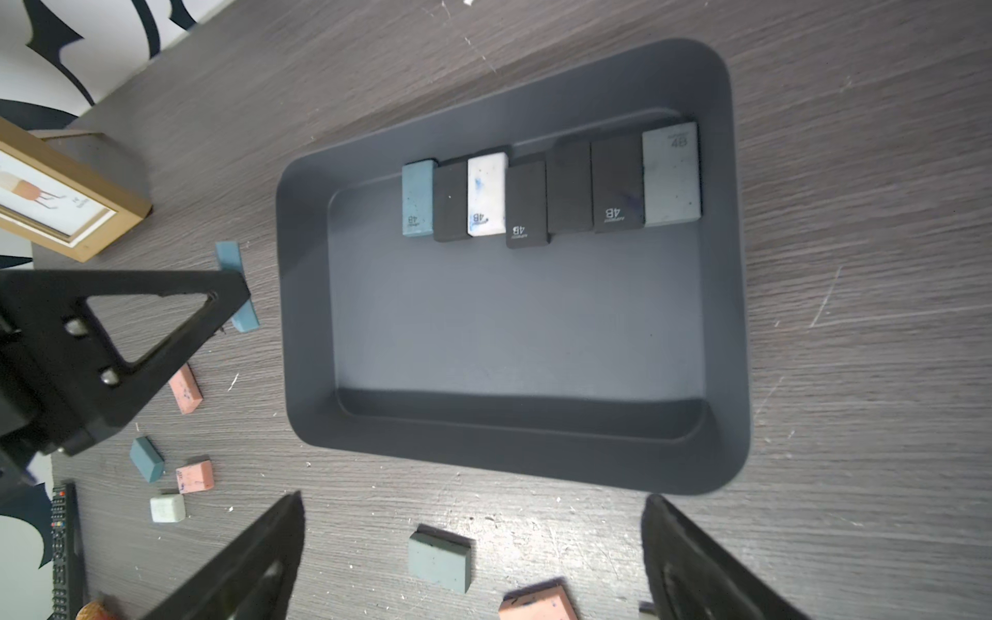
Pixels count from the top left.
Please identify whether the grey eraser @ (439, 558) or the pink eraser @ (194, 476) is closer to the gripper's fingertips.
grey eraser
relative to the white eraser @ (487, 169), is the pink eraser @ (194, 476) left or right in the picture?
left
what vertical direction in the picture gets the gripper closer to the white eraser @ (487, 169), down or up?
up
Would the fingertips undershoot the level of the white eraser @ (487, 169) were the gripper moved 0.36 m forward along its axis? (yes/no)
no
